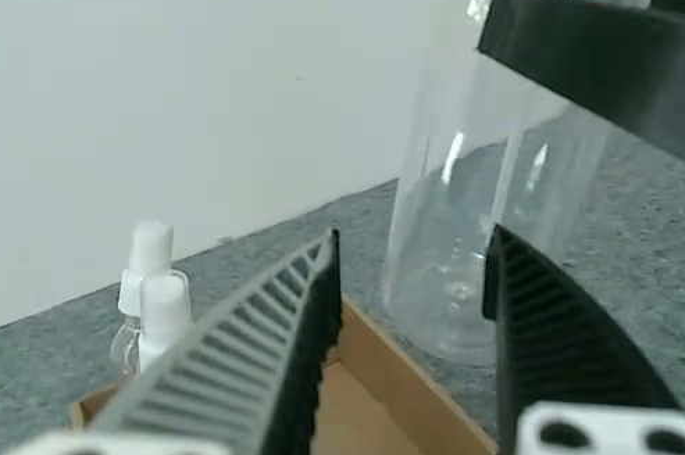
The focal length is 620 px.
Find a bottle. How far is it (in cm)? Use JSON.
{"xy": [152, 236], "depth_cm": 28.1}
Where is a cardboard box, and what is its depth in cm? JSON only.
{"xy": [386, 416], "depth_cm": 36.0}
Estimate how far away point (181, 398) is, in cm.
8.4
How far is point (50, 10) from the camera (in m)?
0.428
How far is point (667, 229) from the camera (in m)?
0.539
